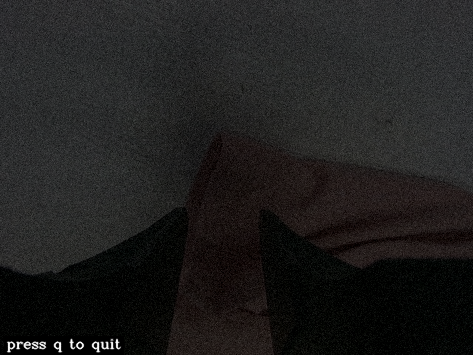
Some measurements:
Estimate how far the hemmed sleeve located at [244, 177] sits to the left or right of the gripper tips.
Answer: 12 mm to the right
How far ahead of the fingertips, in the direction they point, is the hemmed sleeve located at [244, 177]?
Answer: ~30 mm
